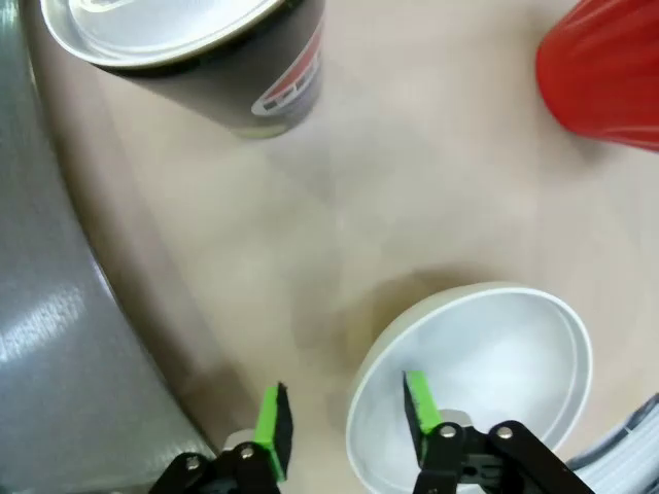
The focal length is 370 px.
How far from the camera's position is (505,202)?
6.97 inches

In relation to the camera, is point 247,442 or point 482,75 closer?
point 247,442

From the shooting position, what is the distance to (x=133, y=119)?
0.14 meters

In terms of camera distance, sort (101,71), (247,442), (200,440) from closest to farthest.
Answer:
(247,442)
(101,71)
(200,440)

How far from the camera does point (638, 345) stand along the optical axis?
0.764ft

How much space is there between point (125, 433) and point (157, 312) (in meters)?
0.08

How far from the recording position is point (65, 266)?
14.3cm

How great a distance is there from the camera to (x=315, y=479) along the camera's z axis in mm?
201

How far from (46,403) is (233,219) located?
14.9cm

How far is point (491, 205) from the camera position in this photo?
0.18 m

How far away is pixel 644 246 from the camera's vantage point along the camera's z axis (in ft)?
0.68

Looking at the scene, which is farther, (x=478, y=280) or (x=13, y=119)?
(x=478, y=280)

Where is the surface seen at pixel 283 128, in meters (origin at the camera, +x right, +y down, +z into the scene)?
(-0.014, -0.048, 0.136)

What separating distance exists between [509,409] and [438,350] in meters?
0.06

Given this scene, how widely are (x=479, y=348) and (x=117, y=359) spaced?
17.2 centimetres

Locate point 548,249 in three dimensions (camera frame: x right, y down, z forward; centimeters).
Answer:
(13.2, -0.3, 18.9)

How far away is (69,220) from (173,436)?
0.12 m

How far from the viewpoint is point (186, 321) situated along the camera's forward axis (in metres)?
0.17

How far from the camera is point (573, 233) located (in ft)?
0.62

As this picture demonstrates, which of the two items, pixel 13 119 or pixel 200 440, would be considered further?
pixel 200 440

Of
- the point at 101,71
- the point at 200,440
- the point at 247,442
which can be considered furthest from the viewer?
the point at 200,440

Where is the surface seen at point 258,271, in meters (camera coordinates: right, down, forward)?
(-0.028, 0.007, 0.165)

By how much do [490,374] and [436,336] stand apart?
44 millimetres
